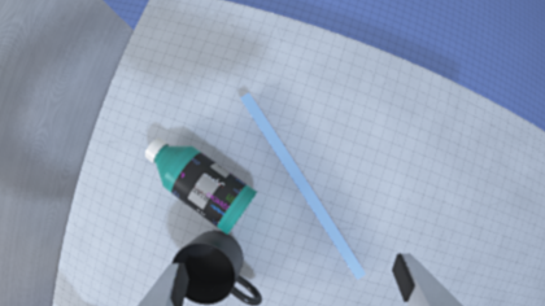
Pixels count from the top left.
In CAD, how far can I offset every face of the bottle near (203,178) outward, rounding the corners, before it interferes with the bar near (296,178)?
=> 43 millimetres
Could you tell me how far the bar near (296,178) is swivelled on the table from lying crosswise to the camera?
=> 57 degrees
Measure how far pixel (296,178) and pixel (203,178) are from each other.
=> 110 millimetres
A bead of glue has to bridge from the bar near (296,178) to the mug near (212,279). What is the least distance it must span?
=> 102 millimetres
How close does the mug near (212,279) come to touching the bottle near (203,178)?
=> 8 millimetres
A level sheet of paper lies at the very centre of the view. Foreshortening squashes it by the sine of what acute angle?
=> 86 degrees
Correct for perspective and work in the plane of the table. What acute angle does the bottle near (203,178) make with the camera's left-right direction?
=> 34 degrees
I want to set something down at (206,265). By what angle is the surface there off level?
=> 0 degrees
